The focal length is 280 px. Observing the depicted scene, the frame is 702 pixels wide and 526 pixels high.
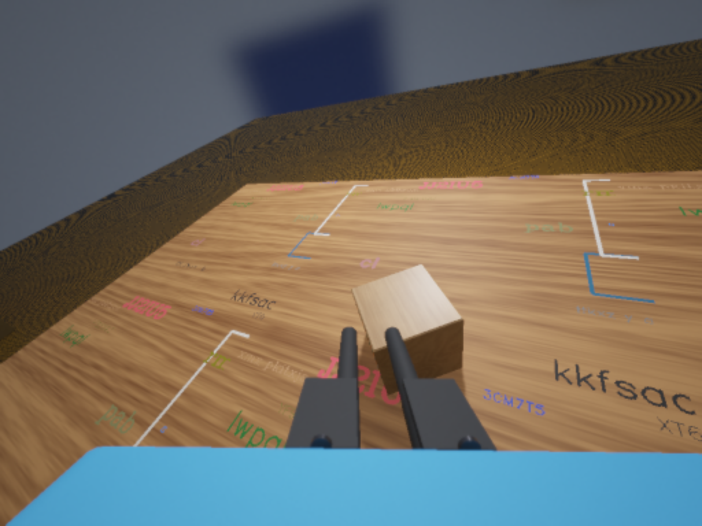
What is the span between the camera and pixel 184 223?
228.1 cm

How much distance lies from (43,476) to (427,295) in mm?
342

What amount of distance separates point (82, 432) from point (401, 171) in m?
2.075

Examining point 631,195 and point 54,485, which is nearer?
point 54,485

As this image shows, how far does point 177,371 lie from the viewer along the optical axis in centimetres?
27.9

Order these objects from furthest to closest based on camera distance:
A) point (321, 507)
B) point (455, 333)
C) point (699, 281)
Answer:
point (699, 281), point (455, 333), point (321, 507)

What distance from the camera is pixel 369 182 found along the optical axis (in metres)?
0.508

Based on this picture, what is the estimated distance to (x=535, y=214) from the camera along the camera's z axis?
332 millimetres

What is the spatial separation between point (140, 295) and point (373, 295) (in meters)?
0.373

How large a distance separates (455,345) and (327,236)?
255 mm

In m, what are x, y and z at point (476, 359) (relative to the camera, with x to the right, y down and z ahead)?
(0.097, 0.075, 0.217)

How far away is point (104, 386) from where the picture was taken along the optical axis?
0.286 meters

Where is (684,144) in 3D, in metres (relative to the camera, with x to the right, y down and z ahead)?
(1.763, -0.626, 1.481)

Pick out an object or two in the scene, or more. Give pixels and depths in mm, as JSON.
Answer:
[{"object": "cube", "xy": [416, 321], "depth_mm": 184}]

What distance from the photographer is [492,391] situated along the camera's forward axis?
0.649ft

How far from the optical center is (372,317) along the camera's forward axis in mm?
195

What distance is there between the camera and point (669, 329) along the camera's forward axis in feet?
0.660

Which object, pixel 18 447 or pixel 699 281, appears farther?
pixel 18 447
